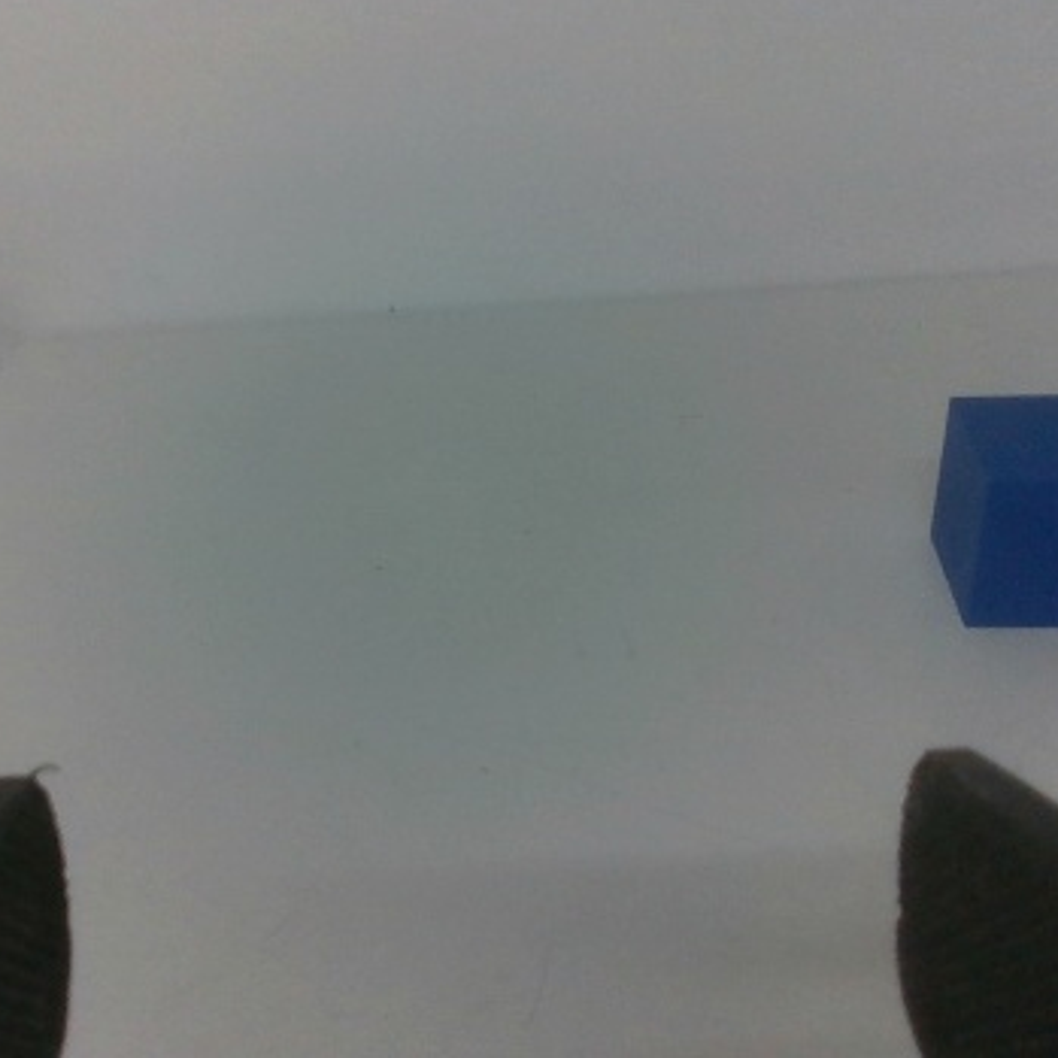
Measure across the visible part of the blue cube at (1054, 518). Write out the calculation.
Actual size ≈ 6.9 cm
Opposite edges: (1054, 395), (1054, 626)
Size in pixels = 626 - 395 = 231 px
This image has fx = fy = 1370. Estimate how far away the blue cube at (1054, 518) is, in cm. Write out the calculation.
Depth = focal length × actual size / size in pixels = 1370 × 6.9 / 231 = 40.9 cm
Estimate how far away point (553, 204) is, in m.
0.61
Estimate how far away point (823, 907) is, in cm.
32.8
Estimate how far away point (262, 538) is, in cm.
48.4
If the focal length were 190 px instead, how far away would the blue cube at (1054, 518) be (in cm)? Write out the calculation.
Depth = focal length × actual size / size in pixels = 190 × 6.9 / 231 = 5.7 cm
